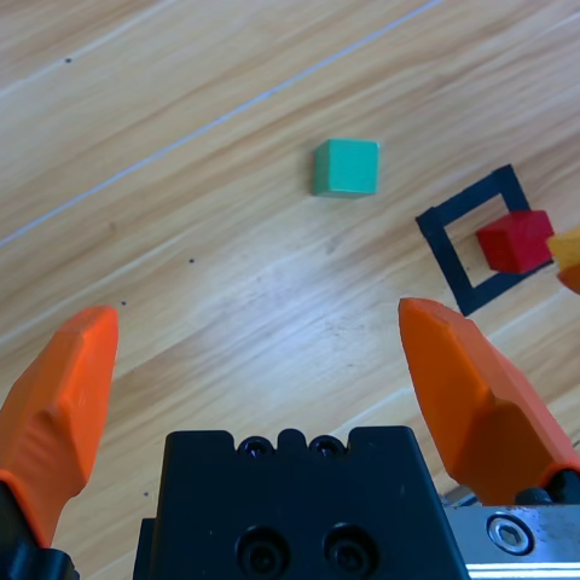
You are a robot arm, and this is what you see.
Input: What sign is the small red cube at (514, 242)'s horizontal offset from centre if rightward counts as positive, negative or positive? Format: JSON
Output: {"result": "positive"}
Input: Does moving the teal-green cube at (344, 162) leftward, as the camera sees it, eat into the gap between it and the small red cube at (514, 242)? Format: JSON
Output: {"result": "no"}
